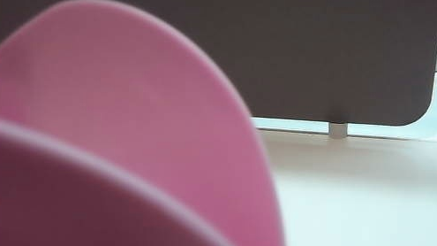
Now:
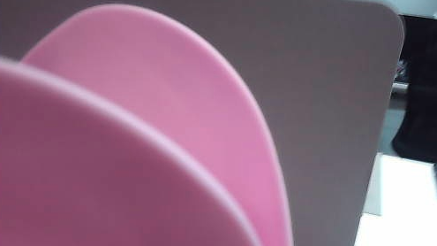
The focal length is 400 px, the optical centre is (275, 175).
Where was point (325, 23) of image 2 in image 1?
out of view
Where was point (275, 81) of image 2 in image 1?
out of view
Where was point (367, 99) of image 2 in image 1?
out of view
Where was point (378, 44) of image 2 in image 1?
out of view
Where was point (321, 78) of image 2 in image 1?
out of view
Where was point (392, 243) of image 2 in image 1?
out of view
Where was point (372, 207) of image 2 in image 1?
out of view
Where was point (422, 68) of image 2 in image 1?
out of view
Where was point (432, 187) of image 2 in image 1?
out of view
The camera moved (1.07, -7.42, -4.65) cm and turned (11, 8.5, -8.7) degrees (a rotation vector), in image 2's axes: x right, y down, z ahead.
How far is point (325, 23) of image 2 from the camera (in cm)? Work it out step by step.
Match in image 1: out of view, so can't triangulate
Depth by eye ≈ 41.9 cm
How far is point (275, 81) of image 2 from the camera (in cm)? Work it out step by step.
Match in image 1: out of view, so can't triangulate
Depth by eye ≈ 45.3 cm
